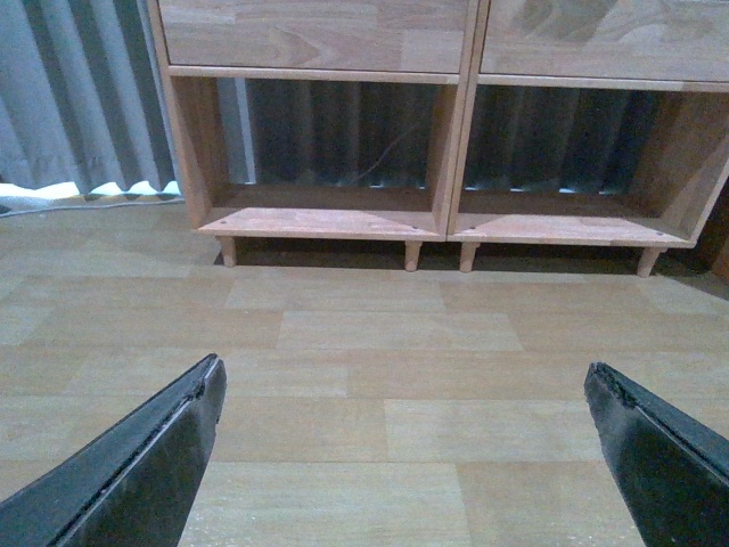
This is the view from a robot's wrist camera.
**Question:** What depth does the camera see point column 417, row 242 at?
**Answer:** 114.1 cm.

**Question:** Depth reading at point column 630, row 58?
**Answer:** 84.2 cm.

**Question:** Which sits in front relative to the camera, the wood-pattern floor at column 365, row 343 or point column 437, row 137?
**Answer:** The wood-pattern floor at column 365, row 343.

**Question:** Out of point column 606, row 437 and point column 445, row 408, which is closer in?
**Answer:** Point column 606, row 437.

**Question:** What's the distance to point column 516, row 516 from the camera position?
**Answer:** 63.6 cm.

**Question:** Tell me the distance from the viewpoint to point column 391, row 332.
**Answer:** 97.8 cm.

